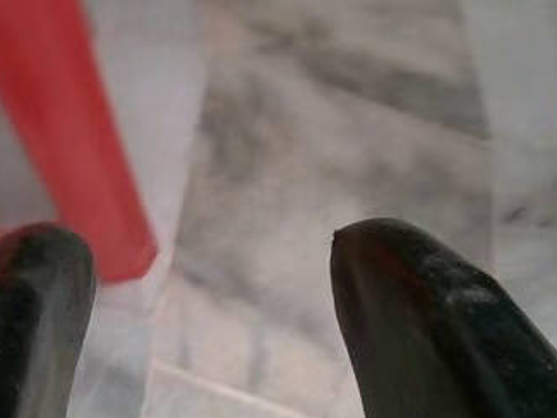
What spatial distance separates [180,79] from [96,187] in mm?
294

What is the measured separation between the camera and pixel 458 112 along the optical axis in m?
0.796

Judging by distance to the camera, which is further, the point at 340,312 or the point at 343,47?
the point at 343,47

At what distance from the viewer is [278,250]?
685 mm

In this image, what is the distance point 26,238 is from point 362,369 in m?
0.047

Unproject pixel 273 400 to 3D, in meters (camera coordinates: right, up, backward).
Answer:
(-0.006, -0.169, -0.621)

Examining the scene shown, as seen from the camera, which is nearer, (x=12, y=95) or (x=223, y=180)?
(x=12, y=95)

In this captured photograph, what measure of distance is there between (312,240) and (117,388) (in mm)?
234

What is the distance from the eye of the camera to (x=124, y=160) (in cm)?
51.4

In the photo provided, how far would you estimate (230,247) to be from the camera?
2.232 ft

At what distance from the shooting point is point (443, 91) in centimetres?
80.4

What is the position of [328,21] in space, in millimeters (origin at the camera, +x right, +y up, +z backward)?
(56, 218, -822)

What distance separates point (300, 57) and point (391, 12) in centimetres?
12.9

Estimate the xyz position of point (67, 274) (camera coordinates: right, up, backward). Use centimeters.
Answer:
(-2.6, -0.8, -8.2)

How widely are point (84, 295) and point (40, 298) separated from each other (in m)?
0.024

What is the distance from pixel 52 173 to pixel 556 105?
0.592 metres

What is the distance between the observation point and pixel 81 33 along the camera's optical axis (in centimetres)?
39.0

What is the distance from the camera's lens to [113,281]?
641 mm

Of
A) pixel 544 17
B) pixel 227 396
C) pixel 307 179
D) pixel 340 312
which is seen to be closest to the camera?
pixel 340 312

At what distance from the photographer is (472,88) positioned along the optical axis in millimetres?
814

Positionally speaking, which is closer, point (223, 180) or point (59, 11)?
point (59, 11)

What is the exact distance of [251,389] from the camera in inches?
24.52

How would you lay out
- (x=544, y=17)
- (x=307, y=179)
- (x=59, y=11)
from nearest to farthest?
1. (x=59, y=11)
2. (x=307, y=179)
3. (x=544, y=17)
